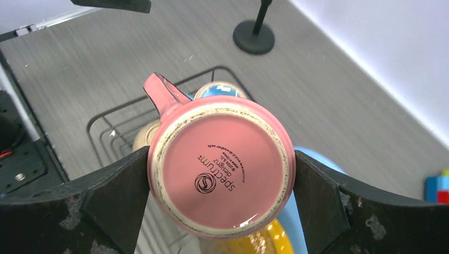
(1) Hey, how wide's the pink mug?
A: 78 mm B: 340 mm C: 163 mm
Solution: A: 78 mm
